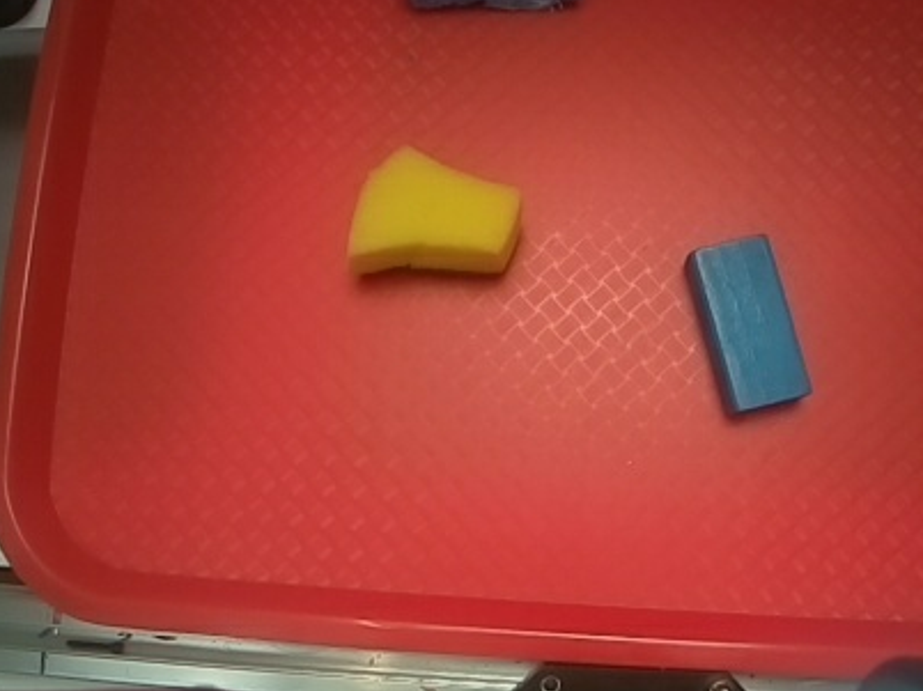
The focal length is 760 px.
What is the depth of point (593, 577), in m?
0.276
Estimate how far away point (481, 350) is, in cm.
28.4
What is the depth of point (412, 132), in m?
0.291
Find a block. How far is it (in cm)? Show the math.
Position in the image: (747, 322)
Edge pixels: (726, 241), (770, 408)
Size in pixels = sqrt((770 - 726)^2 + (408 - 241)^2) = 173 px
True size ≈ 6.2 cm
Distance = focal length * true size / size in pixels = 760 * 6.2 / 173 = 27.2 cm
